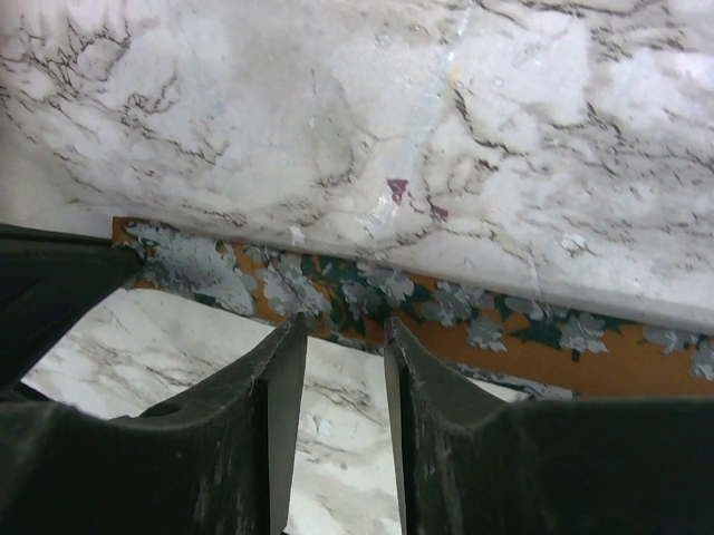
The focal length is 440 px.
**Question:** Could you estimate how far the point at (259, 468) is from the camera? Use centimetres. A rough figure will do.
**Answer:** 8 centimeters

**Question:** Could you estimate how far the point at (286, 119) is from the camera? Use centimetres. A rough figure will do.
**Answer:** 16 centimeters

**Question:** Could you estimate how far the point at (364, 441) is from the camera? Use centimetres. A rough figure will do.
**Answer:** 20 centimeters

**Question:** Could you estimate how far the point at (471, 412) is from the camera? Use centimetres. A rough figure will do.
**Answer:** 7 centimeters

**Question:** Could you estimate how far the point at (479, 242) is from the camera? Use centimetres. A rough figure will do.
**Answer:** 15 centimeters

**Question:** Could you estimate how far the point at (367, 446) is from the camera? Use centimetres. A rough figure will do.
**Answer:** 21 centimeters

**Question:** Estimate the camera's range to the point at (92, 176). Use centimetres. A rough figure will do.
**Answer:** 20 centimeters

